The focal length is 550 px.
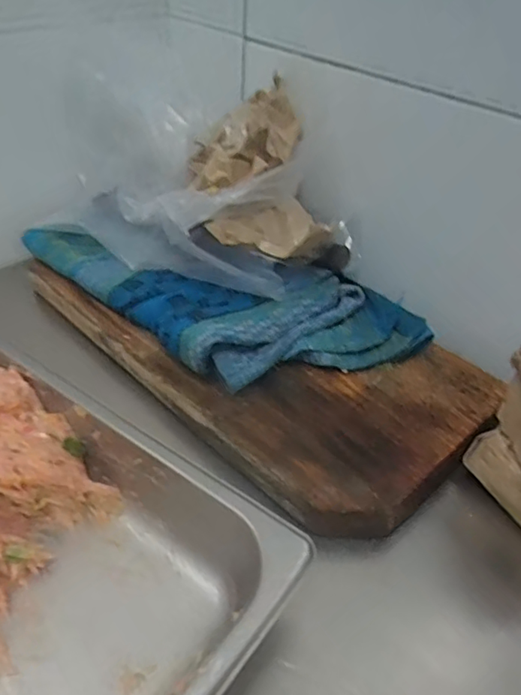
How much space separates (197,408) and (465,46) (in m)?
0.498

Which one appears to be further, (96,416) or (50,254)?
(50,254)

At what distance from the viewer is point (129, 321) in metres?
0.525

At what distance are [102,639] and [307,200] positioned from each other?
1.505ft

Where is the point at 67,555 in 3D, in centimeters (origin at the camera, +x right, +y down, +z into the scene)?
(-13.3, 14.4, 38.0)

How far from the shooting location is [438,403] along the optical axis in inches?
18.23

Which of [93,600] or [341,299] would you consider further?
[341,299]

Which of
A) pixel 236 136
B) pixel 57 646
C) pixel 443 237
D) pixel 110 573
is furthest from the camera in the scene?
pixel 236 136

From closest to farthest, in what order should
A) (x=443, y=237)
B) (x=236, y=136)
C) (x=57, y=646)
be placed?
(x=57, y=646) → (x=443, y=237) → (x=236, y=136)

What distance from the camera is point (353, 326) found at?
0.513 meters

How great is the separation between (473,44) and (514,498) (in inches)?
18.89

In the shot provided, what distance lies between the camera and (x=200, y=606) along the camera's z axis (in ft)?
1.145

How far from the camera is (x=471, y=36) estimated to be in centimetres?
59.5

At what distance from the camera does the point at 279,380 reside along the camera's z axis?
0.478 m

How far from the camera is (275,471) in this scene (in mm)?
403

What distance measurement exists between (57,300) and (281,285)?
0.802 feet

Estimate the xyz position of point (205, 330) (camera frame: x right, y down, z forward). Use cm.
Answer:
(-4.5, -1.4, 44.9)

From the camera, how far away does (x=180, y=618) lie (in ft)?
1.138

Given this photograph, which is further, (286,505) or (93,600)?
(286,505)

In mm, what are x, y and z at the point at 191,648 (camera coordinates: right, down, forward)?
(-41, 181, 332)

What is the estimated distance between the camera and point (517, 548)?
0.414 metres

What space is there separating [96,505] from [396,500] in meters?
0.214

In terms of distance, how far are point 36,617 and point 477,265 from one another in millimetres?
447
